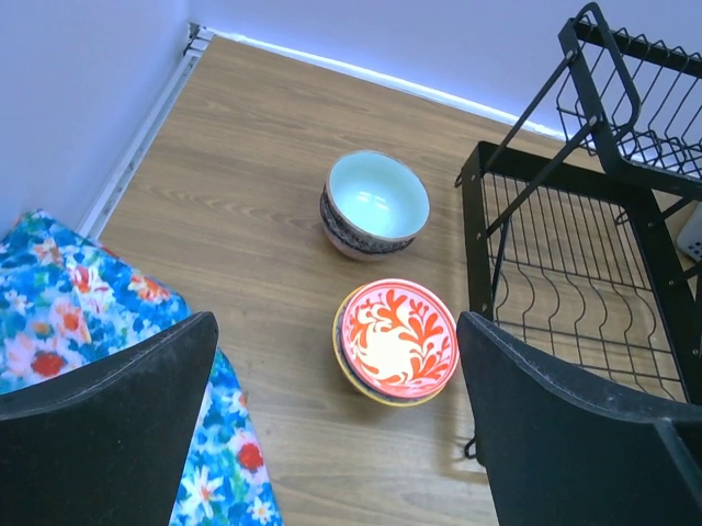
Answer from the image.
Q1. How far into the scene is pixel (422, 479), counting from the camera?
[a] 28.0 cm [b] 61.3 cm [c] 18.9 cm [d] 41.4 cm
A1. d

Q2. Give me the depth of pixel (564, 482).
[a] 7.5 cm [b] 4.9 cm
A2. a

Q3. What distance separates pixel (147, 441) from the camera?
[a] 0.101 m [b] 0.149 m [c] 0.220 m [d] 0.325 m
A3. a

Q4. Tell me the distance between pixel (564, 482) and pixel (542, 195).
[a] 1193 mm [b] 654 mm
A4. b

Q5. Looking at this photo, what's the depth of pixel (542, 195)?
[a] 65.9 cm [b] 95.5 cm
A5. a

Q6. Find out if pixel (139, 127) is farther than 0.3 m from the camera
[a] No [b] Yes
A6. b

